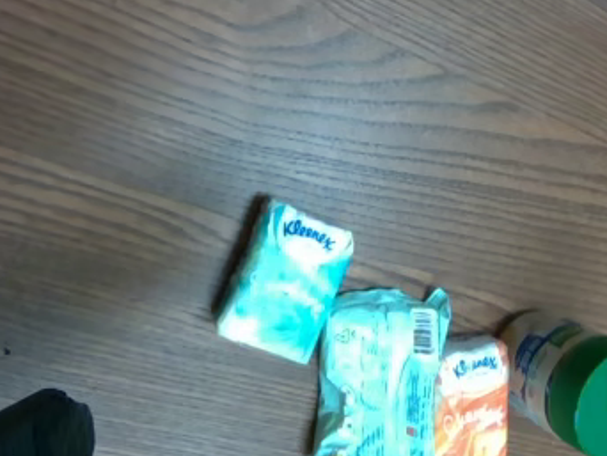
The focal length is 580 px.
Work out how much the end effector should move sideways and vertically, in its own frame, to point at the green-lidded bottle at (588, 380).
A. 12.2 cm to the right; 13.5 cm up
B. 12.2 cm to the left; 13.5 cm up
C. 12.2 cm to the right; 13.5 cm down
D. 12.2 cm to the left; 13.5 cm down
C.

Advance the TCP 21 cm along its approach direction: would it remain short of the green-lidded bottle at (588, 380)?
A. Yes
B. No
B.

